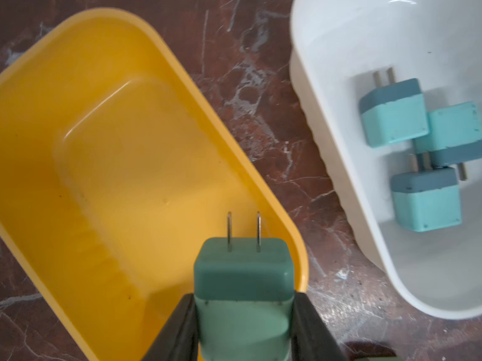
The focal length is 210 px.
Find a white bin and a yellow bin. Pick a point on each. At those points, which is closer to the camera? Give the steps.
White bin: at (471, 44), depth ≈ 17.7 cm
Yellow bin: at (108, 172), depth ≈ 20.5 cm
Depths: 17.7 < 20.5
Closer: white bin
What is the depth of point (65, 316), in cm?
14.3
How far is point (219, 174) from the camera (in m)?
0.203
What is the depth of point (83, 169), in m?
0.204
